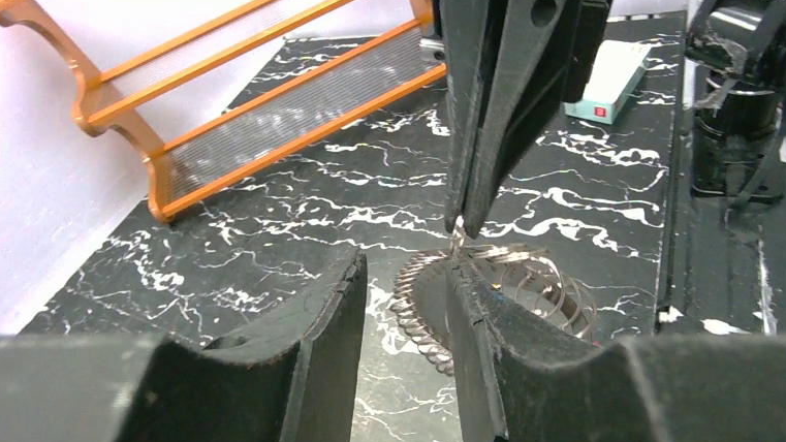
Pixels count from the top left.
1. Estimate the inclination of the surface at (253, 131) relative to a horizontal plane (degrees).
approx. 1°
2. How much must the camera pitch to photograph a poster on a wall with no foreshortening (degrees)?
approx. 46°
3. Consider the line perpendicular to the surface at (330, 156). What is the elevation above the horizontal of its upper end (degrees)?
approx. 90°
